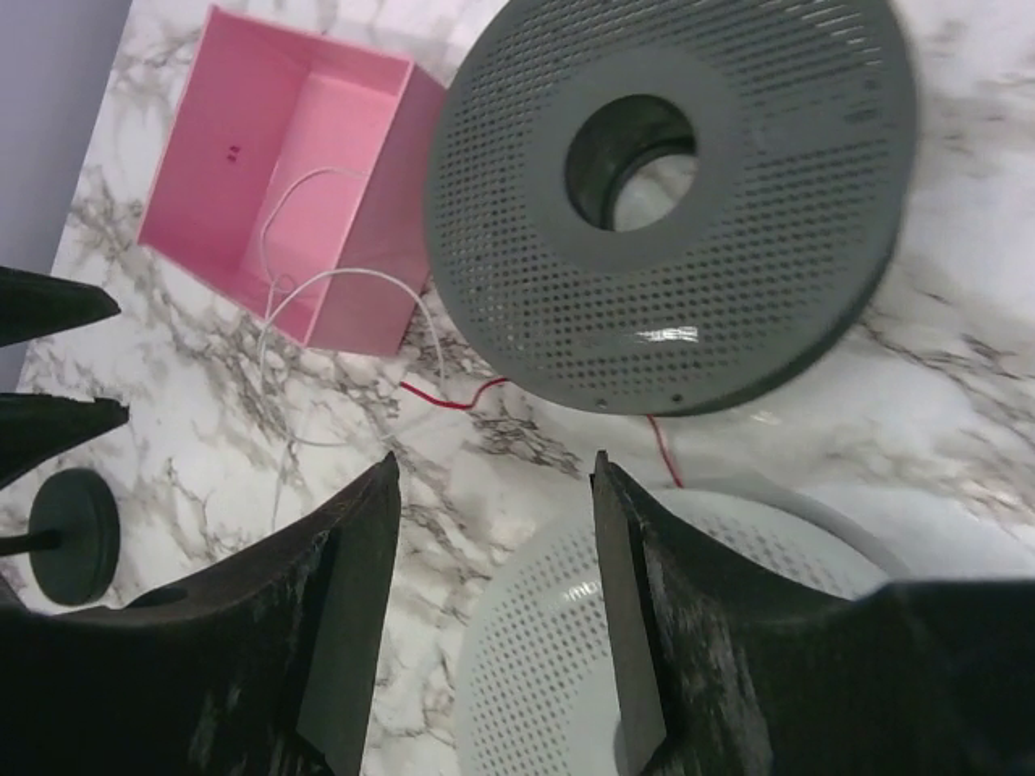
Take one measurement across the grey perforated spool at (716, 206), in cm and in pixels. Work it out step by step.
Actual span ≈ 19.2 cm
Opposite edges: (426, 206), (901, 206)
Span in pixels = 901 - 426 = 475 px
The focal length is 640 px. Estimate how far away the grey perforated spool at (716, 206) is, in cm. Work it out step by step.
Distance = focal length * actual span / span in pixels = 640 * 19.2 / 475 = 25.9 cm
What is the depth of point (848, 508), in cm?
26.5
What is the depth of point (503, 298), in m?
0.273
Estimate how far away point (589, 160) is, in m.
0.283
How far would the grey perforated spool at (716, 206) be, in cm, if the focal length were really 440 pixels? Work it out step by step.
Distance = focal length * actual span / span in pixels = 440 * 19.2 / 475 = 17.8 cm
